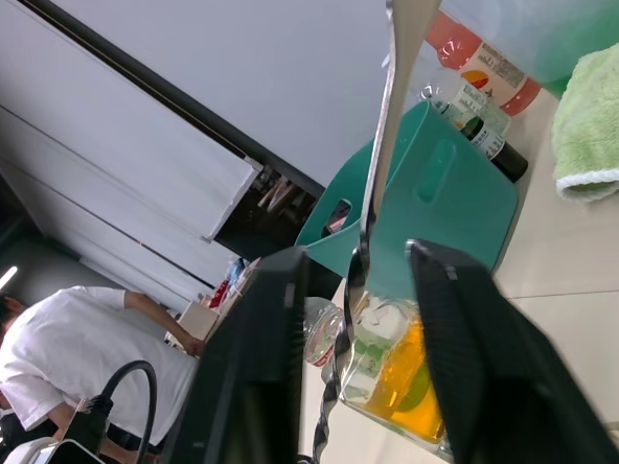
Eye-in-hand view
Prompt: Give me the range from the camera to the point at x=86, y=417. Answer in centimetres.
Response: It's 20.2 centimetres away.

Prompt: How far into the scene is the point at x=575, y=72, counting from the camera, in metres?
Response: Roughly 0.341 metres from the viewpoint.

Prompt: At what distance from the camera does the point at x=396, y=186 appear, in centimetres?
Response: Around 37.2 centimetres.

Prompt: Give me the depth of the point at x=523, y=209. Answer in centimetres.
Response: Estimated at 42.5 centimetres.

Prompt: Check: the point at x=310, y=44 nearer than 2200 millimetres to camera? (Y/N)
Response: Y

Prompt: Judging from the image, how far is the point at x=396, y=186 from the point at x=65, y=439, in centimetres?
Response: Just about 29.8 centimetres.

